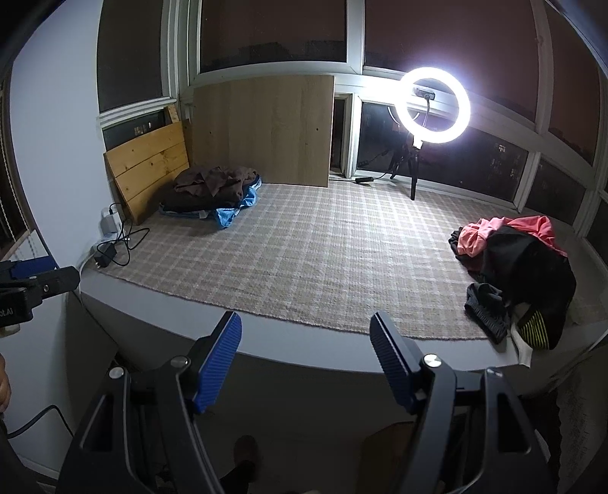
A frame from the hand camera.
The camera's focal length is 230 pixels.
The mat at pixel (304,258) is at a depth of 19 in.
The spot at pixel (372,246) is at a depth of 21 in.
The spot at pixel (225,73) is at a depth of 25 in.
